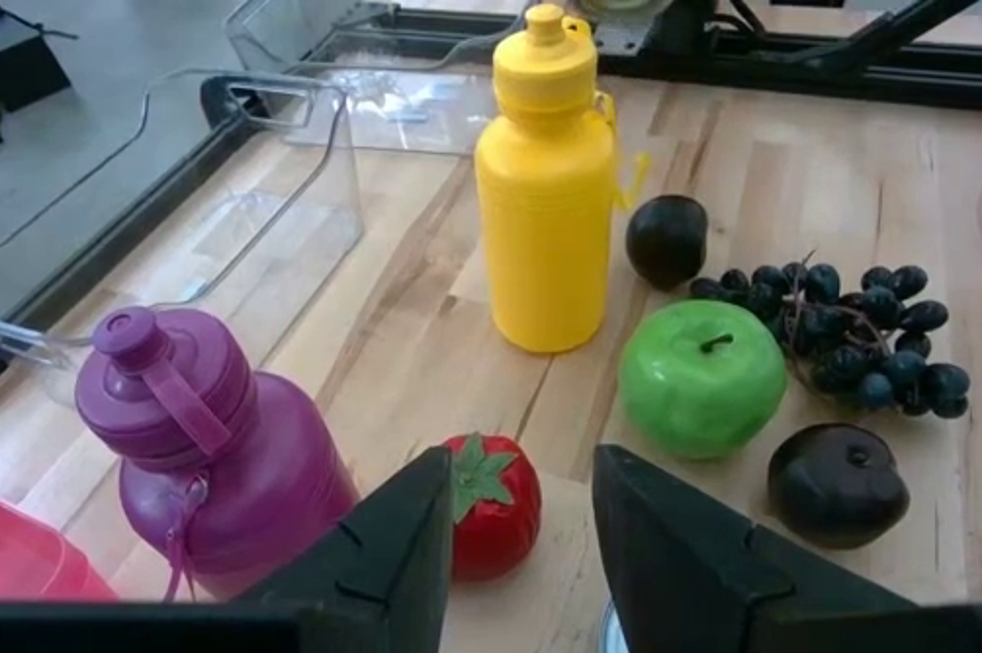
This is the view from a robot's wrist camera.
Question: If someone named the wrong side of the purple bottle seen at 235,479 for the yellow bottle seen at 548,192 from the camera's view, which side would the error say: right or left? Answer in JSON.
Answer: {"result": "left"}

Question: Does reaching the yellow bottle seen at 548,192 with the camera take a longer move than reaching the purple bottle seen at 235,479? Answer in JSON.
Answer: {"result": "yes"}

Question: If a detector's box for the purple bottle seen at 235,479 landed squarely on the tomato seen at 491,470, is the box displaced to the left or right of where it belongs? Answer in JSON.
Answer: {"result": "right"}

